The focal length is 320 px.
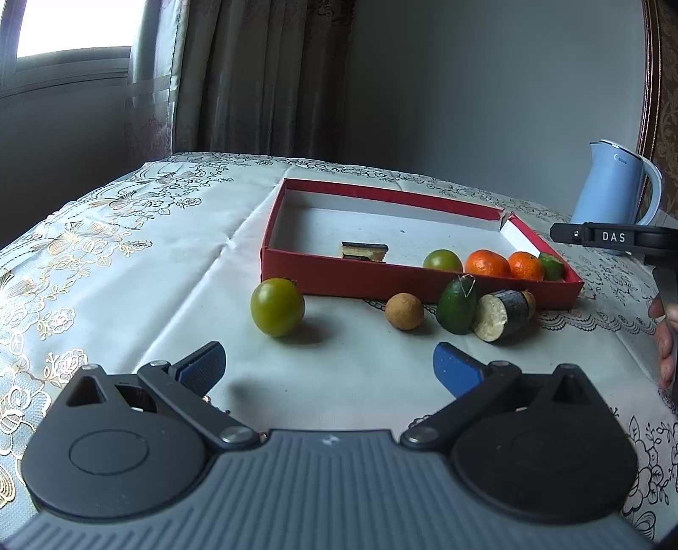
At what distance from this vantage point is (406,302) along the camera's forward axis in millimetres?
202

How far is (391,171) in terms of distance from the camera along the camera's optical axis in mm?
646

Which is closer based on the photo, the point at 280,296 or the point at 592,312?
the point at 280,296

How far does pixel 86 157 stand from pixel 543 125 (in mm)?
1456

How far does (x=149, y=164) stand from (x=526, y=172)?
1209 millimetres

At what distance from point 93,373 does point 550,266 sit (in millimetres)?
367

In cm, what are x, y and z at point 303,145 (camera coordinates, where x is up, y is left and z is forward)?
(48.9, 10.8, 119.1)

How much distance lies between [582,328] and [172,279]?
1.220ft

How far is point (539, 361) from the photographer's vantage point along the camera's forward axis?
192 mm

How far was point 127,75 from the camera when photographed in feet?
1.862

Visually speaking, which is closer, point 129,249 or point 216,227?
point 129,249

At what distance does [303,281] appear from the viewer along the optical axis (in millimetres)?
224

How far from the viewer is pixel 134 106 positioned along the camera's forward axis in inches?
23.47

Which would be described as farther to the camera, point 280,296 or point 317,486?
point 280,296

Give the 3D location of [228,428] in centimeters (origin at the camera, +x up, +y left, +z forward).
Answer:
(-3.7, 2.4, 6.4)

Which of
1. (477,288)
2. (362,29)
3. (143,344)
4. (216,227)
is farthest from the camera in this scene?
(362,29)

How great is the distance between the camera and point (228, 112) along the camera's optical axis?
0.712 meters

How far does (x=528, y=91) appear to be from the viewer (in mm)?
872

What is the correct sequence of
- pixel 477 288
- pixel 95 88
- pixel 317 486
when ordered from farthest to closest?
pixel 95 88, pixel 477 288, pixel 317 486

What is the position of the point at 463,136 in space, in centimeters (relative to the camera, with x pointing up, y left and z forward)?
(51.3, -51.8, 107.9)

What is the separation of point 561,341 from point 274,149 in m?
0.952

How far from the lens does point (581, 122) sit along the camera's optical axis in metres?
0.790

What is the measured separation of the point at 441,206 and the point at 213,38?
26.60 inches
